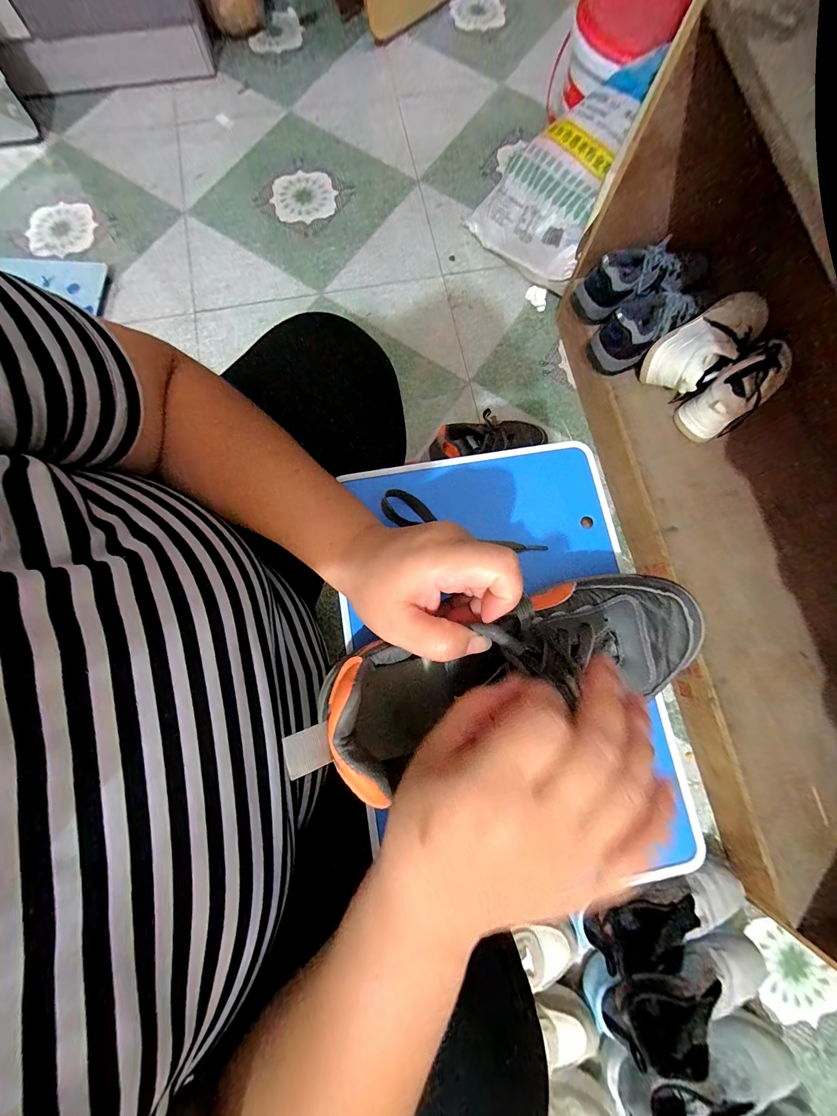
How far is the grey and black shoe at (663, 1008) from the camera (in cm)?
54.5
